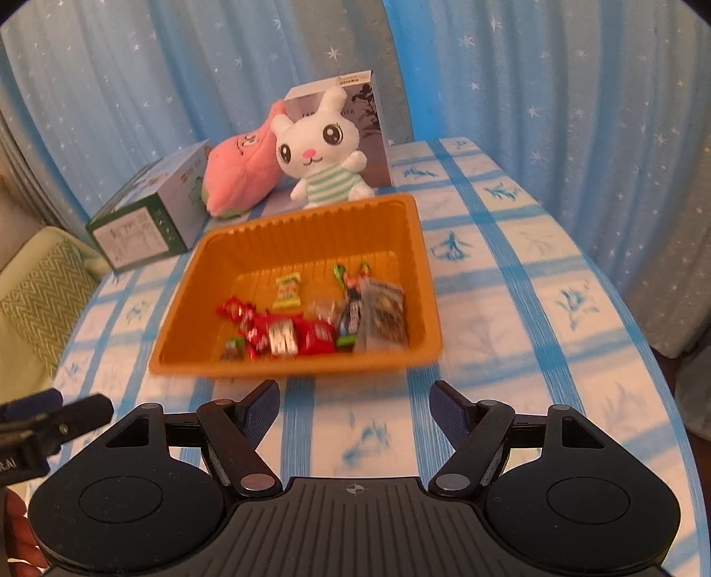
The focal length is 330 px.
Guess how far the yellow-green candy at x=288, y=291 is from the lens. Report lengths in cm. 38.0 centimeters.
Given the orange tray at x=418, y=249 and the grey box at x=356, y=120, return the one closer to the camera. The orange tray.
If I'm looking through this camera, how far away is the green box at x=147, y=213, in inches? 18.3 inches.
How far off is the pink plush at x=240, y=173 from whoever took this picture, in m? 0.497 meters.
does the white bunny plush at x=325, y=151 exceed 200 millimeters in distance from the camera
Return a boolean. True
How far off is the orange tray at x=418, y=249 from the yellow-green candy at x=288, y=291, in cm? 16.0 centimeters.
